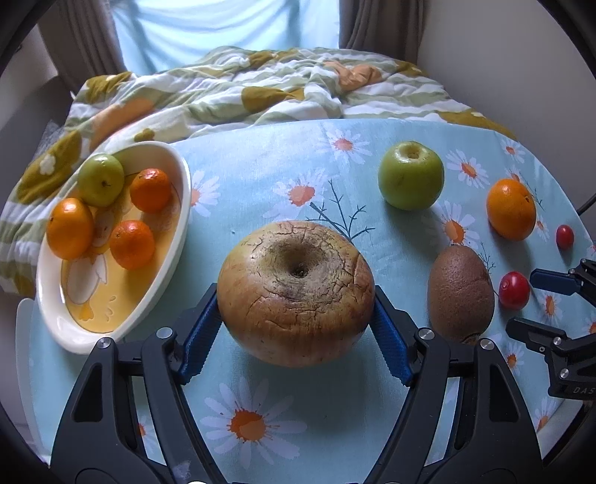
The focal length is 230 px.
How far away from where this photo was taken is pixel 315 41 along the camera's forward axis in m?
1.05

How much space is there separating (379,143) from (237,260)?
19.2cm

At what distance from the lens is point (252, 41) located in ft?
3.24

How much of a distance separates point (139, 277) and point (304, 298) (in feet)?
0.44

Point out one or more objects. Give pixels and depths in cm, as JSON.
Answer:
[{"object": "daisy tablecloth", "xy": [335, 410], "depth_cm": 10.1}, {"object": "oval dish", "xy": [175, 238], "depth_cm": 12.3}, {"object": "wrinkled apple", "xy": [296, 290], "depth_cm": 8.1}]

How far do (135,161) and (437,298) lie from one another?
0.28 meters

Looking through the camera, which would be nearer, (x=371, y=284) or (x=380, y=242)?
(x=371, y=284)

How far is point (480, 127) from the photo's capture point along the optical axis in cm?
38.4

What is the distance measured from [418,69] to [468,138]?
871mm

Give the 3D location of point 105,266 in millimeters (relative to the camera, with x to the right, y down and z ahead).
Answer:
(-163, 33, 144)

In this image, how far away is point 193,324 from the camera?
7.6 centimetres

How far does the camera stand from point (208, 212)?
0.578 feet

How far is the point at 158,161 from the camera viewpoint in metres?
0.18

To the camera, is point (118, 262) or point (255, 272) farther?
point (118, 262)

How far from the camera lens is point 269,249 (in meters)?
0.09

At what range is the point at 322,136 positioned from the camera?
8.71 inches

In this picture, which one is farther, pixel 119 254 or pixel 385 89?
pixel 385 89

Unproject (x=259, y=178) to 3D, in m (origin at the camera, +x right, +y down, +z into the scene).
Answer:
(-0.032, -0.042, 0.193)
